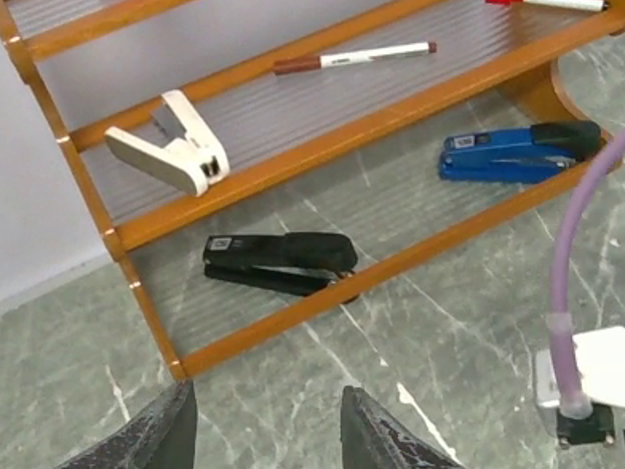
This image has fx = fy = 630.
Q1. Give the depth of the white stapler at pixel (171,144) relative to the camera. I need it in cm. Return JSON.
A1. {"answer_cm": 47.4}

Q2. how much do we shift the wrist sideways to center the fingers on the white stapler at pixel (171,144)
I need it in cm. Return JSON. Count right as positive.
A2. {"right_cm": -8.2}

